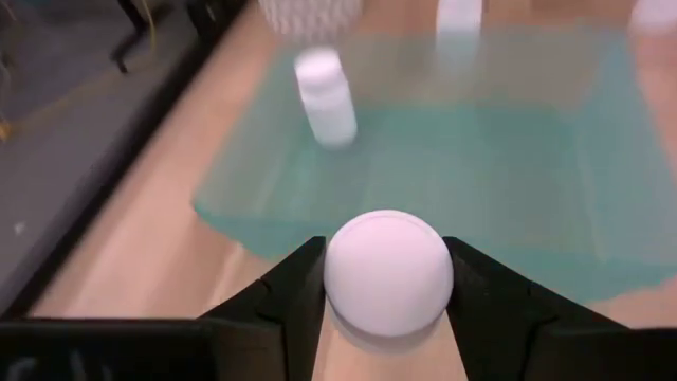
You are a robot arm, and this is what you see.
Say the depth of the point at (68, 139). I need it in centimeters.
186.9cm

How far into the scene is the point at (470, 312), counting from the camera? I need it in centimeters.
8.2cm

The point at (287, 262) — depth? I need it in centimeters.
8.5cm

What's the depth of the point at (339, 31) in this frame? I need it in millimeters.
417mm

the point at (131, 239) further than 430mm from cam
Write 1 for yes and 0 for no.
0

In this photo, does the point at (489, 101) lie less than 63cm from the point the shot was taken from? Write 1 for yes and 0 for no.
1

